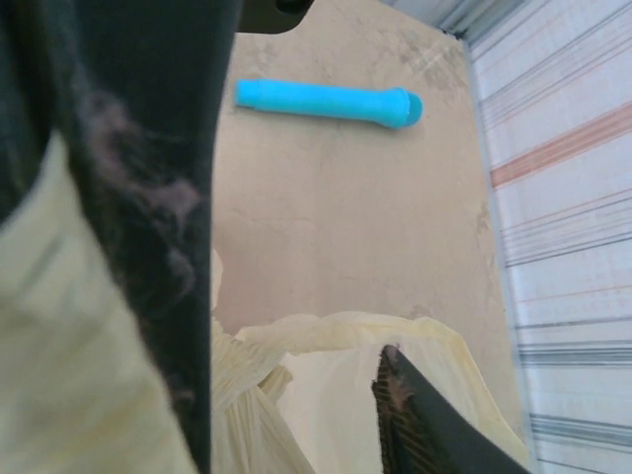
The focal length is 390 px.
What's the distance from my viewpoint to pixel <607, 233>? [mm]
456
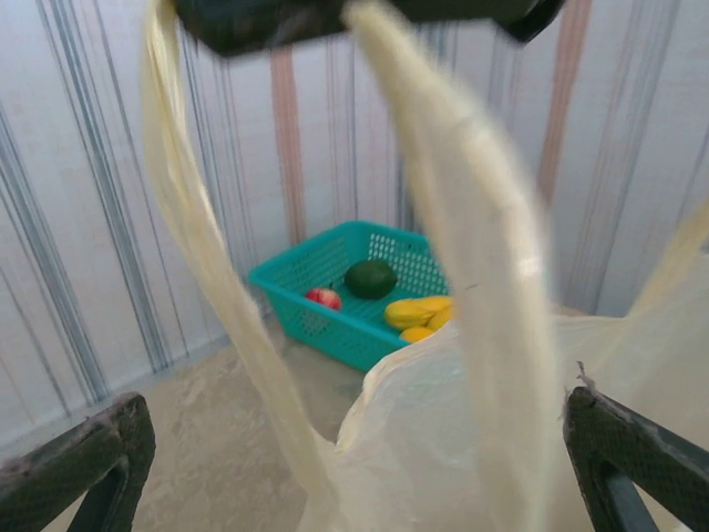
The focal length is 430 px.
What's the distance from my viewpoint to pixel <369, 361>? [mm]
540
